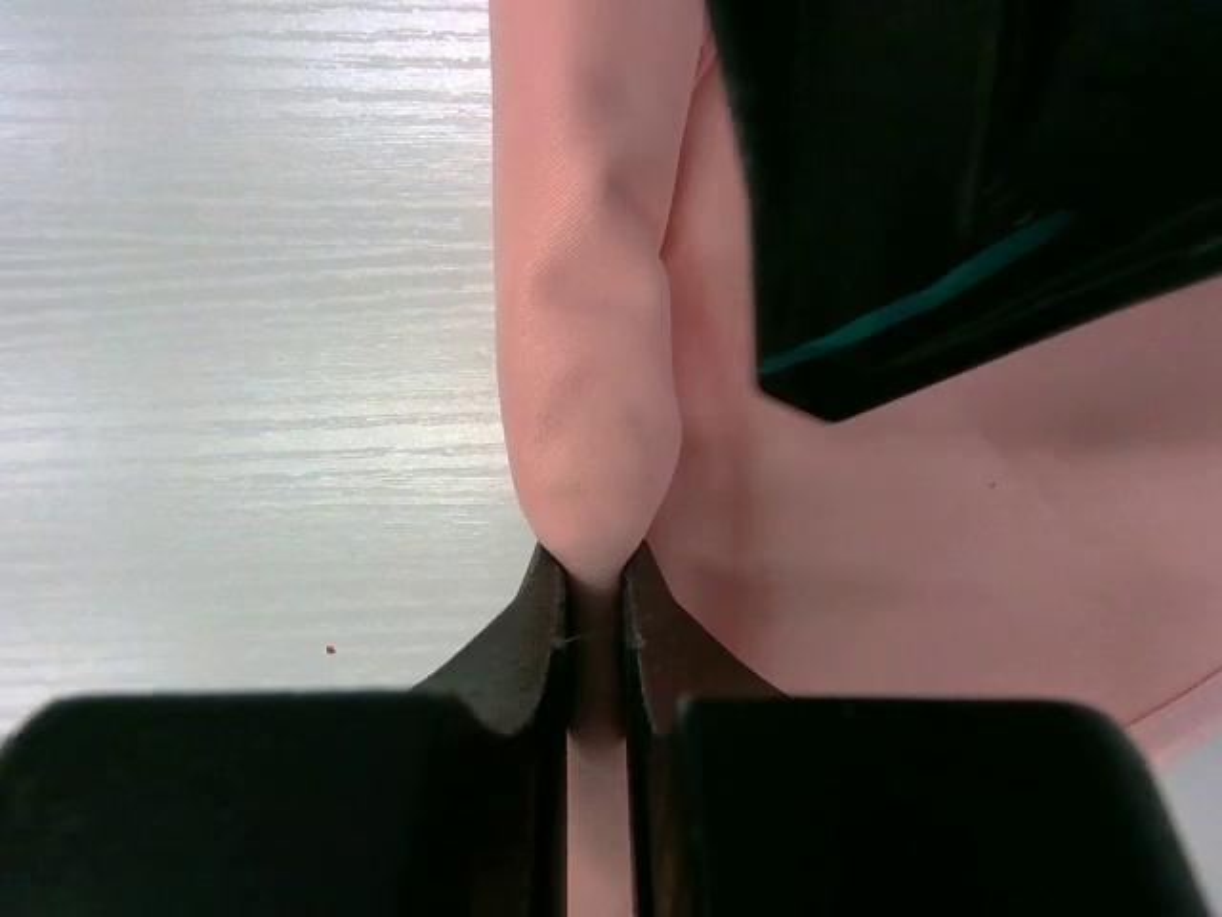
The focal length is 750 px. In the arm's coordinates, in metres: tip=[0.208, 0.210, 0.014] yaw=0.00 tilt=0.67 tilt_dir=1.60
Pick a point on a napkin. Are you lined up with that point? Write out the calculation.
Napkin: at (583, 325)
Where the gripper would land if lowered straight down: (598, 564)
Error right in the picture ≈ -0.002 m
Error up in the picture ≈ 0.047 m
Picture right, in the arm's axes = (cos(yaw), sin(yaw)) = (cos(0.00), sin(0.00)) = (1.000, 0.000)
Picture up, in the arm's axes = (-sin(yaw), cos(yaw)) = (0.000, 1.000)
Move = error right × picture right + error up × picture up = -0.002 × (1.000, 0.000) + 0.047 × (0.000, 1.000) = (-0.002, 0.047) m
Target = tip + move = (0.208, 0.210) + (-0.002, 0.047) = (0.206, 0.257) m
Distance to move = √((-0.002)² + 0.047²) = 0.047 m
Lined up (within 0.02 m)? 0.047 ≥ 0.02, so no
